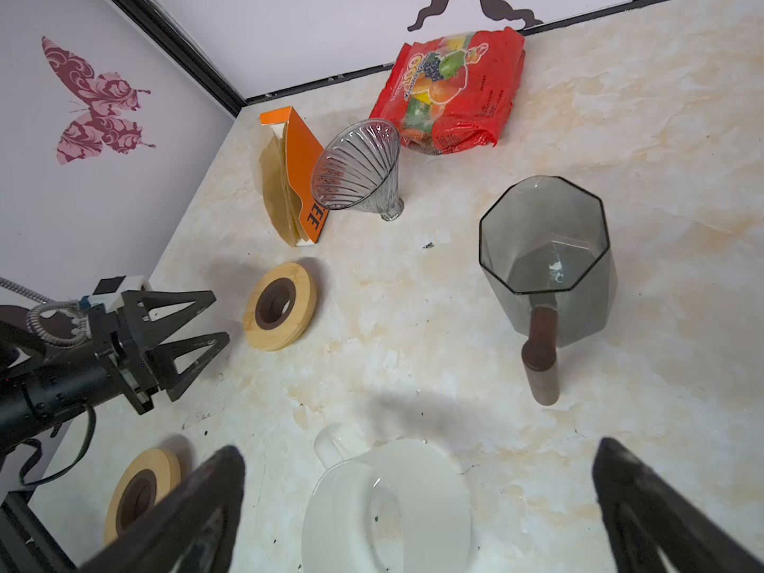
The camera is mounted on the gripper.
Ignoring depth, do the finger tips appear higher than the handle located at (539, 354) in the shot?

no

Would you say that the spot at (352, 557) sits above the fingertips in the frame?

no

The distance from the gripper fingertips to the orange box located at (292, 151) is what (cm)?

about 39.2 cm

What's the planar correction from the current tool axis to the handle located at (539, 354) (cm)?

right: 7.1 cm and down: 4.9 cm

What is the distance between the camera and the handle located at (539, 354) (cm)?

about 20.1 cm

